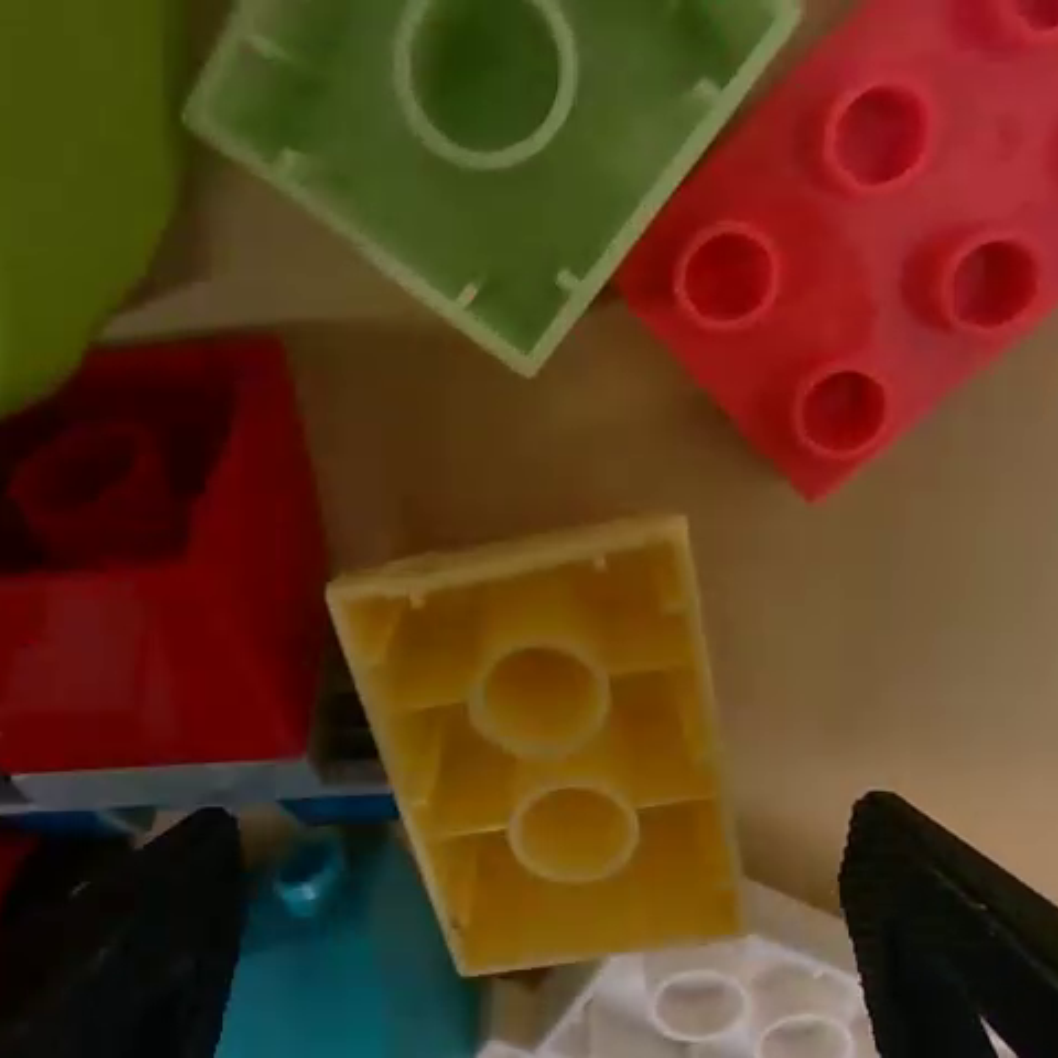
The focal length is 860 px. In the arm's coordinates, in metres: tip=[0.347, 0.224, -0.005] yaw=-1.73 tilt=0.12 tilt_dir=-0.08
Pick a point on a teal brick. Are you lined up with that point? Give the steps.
Teal brick: at (349, 951)
Going straight down, the gripper lands at: (545, 849)
Gap right in the image ~ -0.024 m
Gap up in the image ~ -0.016 m
Image right, in the arm's axes = (cos(yaw), sin(yaw)) = (cos(-1.73), sin(-1.73)) = (-0.159, -0.987)
Image up, in the arm's axes = (-sin(yaw), cos(yaw)) = (0.987, -0.159)
Move = gap right * image right + gap up * image up = -0.024 * (-0.159, -0.987) + (-0.016) * (0.987, -0.159) = (-0.012, 0.026) m
New position = tip + move = (0.347, 0.224) + (-0.012, 0.026) = (0.335, 0.250) m
Length of the move = sqrt((-0.012)**2 + 0.026**2) = 0.029 m
Lined up (within 0.02 m)? 0.029 >= 0.02, so no
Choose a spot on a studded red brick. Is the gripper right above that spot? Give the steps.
Studded red brick: at (942, 199)
Going straight down, the gripper lands at: (545, 849)
Gap right in the image ~ 0.036 m
Gap up in the image ~ 0.068 m
Image right, in the arm's axes = (cos(yaw), sin(yaw)) = (cos(-1.73), sin(-1.73)) = (-0.159, -0.987)
Image up, in the arm's axes = (-sin(yaw), cos(yaw)) = (0.987, -0.159)
Move = gap right * image right + gap up * image up = 0.036 * (-0.159, -0.987) + 0.068 * (0.987, -0.159) = (0.061, -0.046) m
New position = tip + move = (0.347, 0.224) + (0.061, -0.046) = (0.408, 0.178) m
Length of the move = sqrt(0.061**2 + (-0.046)**2) = 0.076 m
Lined up (within 0.02 m)? 0.076 >= 0.02, so no
